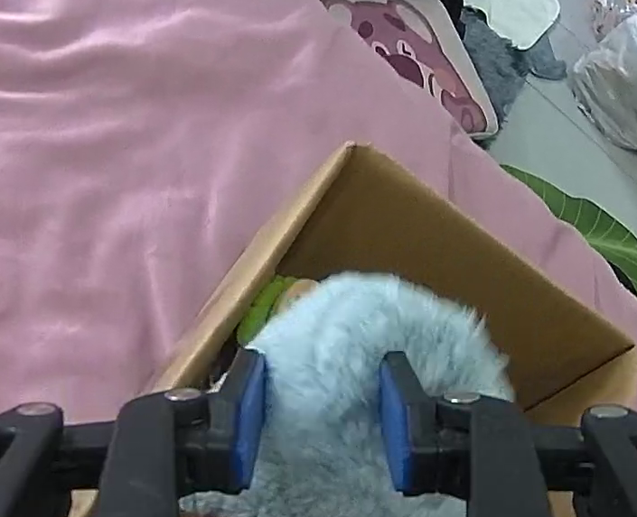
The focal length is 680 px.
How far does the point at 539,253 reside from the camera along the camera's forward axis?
0.369m

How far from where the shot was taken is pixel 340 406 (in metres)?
0.135

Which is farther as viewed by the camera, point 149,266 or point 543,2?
point 543,2

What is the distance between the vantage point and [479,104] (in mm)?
1021

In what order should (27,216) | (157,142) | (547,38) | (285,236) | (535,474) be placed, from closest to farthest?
1. (535,474)
2. (285,236)
3. (27,216)
4. (157,142)
5. (547,38)

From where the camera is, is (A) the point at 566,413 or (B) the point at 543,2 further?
(B) the point at 543,2

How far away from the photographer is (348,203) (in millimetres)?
265

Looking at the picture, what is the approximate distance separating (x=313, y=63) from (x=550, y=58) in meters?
1.095

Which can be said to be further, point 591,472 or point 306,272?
point 306,272

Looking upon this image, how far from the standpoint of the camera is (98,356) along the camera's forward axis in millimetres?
262

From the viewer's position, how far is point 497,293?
10.37 inches

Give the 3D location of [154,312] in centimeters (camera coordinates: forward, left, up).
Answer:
(28.1, 7.0, -2.4)

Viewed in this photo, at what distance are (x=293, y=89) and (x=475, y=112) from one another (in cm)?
71.5

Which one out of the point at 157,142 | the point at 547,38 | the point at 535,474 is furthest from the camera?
the point at 547,38

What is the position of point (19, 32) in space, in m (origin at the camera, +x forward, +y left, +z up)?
(0.317, 0.160, 0.118)

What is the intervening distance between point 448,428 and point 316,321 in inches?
1.77

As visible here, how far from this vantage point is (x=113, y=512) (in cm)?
7.1

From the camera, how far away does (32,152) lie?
0.964 feet

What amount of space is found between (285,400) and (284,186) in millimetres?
210

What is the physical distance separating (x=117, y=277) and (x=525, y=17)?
129.3 cm

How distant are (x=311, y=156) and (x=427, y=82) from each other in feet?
2.234

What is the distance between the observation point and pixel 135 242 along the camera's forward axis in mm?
293

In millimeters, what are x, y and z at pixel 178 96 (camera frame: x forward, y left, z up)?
(337, 73, 83)
